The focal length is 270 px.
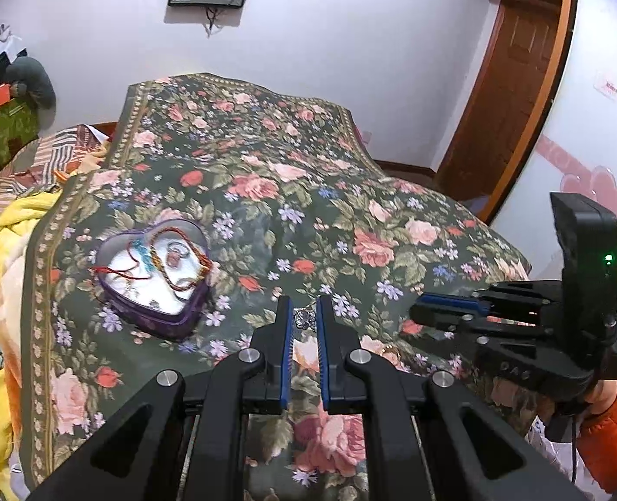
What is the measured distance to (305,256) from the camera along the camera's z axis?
28.2 cm

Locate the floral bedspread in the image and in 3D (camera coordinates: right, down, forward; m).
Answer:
(349, 201), at (0.054, -0.065, 0.344)

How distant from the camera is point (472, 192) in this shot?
1778mm

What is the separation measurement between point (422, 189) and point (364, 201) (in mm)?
141

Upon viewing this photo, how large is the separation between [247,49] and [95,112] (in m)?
0.965

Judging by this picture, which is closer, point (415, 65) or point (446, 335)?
point (446, 335)

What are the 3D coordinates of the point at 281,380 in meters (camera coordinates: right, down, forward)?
(-0.008, 0.040, 0.075)

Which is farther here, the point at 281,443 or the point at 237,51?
the point at 237,51

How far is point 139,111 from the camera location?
0.490 meters

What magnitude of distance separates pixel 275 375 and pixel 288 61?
164.7cm

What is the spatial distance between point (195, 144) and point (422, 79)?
6.024 ft

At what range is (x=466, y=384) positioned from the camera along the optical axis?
0.182 meters

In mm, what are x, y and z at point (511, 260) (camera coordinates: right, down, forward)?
(271, 17, 283)

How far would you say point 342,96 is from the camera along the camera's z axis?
154.4 cm

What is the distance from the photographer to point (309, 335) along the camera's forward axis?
214 mm

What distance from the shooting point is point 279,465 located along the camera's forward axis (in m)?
0.127

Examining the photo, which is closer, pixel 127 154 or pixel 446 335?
pixel 446 335

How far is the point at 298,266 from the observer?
0.271 meters
